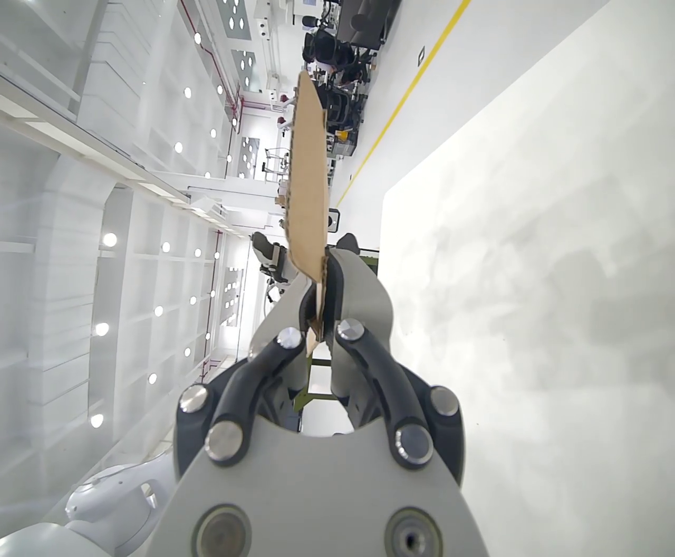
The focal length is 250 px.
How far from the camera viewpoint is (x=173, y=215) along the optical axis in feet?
18.877

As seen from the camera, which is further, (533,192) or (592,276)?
(533,192)

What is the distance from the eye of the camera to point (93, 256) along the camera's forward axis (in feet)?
13.233

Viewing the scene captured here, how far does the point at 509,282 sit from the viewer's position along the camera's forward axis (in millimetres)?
271

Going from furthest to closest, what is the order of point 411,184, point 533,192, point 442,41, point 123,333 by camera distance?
point 123,333 → point 442,41 → point 411,184 → point 533,192

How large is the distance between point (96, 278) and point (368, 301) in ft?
19.381

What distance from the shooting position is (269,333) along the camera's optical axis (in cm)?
8.9

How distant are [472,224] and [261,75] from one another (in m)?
7.719

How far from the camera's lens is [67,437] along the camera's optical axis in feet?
10.960

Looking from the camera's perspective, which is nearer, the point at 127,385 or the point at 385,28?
the point at 385,28

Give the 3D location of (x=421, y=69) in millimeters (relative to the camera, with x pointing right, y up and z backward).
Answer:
(752, 1575, -1976)

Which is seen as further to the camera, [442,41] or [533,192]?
[442,41]

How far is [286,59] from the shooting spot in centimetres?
571.2

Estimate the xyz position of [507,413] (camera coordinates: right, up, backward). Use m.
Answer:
(0.193, -0.164, -0.252)

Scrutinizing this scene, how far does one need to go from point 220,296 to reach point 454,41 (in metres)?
7.308

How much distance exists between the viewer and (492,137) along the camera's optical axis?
1.016ft

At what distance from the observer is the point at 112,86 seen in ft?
11.977

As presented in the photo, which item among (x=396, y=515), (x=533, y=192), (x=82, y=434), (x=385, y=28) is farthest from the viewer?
(x=82, y=434)

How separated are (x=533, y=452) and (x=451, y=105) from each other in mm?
1828

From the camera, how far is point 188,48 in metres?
5.042

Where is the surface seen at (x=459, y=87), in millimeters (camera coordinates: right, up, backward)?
(779, 1048, -1439)

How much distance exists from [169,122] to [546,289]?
6.520 metres

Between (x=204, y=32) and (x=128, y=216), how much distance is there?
4371 millimetres
